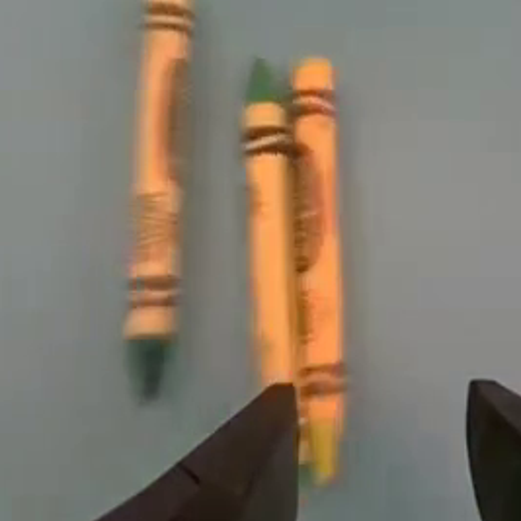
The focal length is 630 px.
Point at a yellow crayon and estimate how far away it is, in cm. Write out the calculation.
Location: (320, 375)
Edges: (313, 59), (324, 482)
Size in the image = √((324 − 313)² + (482 − 59)²) = 423 px
Actual size ≈ 9.3 cm
Distance from the camera = focal length × actual size / size in the image = 630 × 9.3 / 423 = 13.9 cm
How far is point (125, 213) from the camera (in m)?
0.137
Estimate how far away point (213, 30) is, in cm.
14.7
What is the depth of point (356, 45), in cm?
15.3
